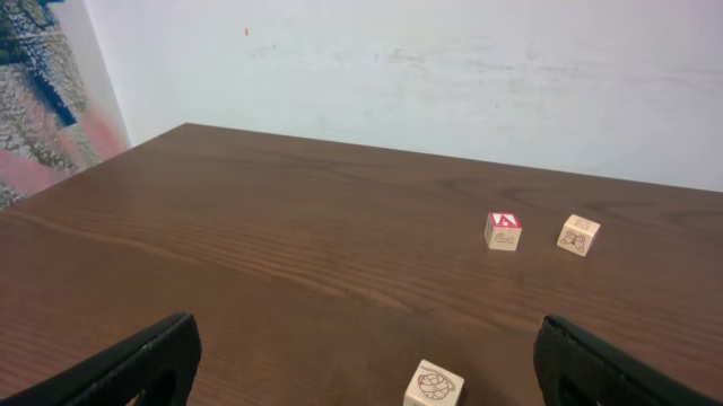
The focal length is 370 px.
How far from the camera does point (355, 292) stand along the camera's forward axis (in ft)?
1.132

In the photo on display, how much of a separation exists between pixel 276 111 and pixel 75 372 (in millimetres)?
669

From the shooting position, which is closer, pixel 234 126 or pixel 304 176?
pixel 304 176

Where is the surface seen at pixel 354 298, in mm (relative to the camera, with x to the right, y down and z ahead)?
(-10, 88, 339)

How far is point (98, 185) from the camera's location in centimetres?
50.7

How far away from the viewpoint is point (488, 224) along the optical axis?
415 millimetres

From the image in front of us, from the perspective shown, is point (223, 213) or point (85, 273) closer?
point (85, 273)

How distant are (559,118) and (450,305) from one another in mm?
394

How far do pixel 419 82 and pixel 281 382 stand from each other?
0.488m

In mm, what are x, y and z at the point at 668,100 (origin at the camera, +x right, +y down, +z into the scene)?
(433, -146, 518)

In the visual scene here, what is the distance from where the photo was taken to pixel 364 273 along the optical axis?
368 mm

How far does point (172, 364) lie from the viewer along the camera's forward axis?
0.273 feet

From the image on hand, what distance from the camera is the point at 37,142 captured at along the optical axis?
26.55 inches

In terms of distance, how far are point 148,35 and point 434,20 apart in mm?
531

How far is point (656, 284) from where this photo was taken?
36.2 cm

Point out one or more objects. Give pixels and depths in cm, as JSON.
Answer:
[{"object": "white wall", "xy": [453, 68], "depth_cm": 57.3}, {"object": "plain block", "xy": [578, 235], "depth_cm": 38.9}, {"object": "pale block", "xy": [435, 385], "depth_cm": 23.6}]

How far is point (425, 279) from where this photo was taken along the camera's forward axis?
0.363m

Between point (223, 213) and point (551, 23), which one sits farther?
point (551, 23)
